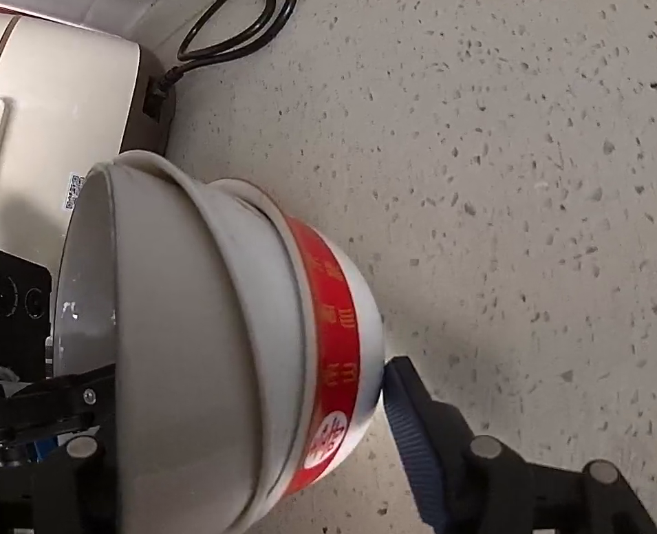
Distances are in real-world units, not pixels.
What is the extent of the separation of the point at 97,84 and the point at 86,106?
0.020 m

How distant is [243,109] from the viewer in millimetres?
222

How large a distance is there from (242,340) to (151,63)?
1.021ft

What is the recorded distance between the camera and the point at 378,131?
5.79 inches

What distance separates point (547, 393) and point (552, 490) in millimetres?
29

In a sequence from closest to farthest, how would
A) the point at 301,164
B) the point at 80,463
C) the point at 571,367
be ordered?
the point at 80,463
the point at 571,367
the point at 301,164

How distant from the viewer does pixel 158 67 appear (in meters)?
0.306

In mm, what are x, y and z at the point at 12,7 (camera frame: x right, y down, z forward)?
(-343, -294, 308)

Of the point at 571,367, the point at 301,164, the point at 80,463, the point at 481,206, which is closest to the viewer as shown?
the point at 80,463

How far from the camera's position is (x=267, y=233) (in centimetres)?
9.3

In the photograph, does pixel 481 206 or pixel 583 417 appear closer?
pixel 583 417

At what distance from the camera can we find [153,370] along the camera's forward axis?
0.064 meters

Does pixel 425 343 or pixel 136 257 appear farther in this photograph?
pixel 425 343

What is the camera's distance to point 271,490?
8.5 cm

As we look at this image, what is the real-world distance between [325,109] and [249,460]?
0.141 m

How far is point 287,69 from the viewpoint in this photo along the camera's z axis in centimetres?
19.5

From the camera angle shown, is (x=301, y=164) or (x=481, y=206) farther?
(x=301, y=164)

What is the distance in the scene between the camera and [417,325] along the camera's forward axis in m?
0.125

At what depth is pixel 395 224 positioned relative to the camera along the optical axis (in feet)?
0.448

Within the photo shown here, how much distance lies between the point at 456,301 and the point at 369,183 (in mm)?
54

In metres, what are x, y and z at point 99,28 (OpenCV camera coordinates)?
(-0.251, -0.272, 0.374)

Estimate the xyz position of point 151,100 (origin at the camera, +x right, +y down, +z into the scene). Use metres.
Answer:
(-0.130, -0.125, 0.281)
